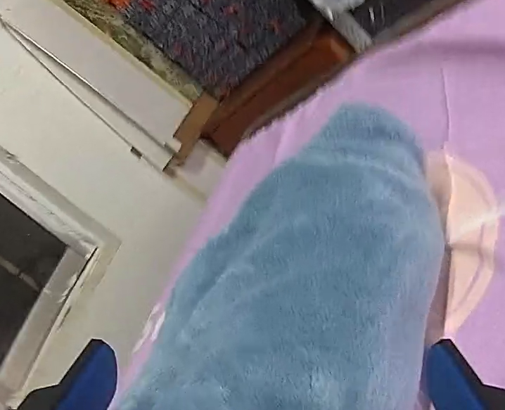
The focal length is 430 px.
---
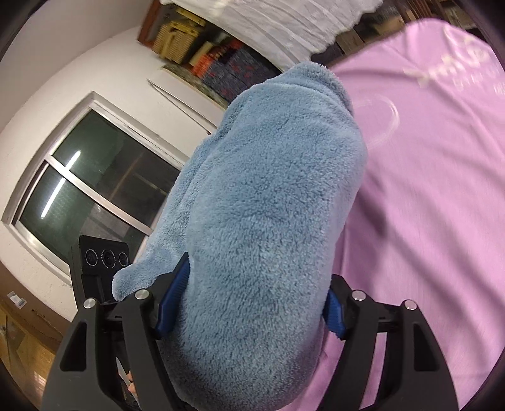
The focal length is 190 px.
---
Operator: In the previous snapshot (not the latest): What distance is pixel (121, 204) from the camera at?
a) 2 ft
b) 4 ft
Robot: b
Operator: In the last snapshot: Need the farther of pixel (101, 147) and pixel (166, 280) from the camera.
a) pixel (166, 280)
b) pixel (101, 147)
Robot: b
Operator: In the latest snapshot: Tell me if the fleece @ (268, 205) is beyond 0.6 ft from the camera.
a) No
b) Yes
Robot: a
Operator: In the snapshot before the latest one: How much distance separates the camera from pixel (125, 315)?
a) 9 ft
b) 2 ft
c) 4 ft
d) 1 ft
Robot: c
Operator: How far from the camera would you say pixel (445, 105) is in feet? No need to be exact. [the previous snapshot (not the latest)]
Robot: 1 ft
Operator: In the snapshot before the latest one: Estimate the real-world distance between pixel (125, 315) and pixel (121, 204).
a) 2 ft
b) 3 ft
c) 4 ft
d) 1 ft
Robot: d
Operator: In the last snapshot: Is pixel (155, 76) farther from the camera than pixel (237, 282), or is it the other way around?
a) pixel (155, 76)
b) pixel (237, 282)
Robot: a
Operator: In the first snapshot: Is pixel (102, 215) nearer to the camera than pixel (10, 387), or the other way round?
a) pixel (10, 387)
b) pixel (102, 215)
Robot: a
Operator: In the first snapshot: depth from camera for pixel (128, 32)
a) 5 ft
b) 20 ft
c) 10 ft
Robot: a
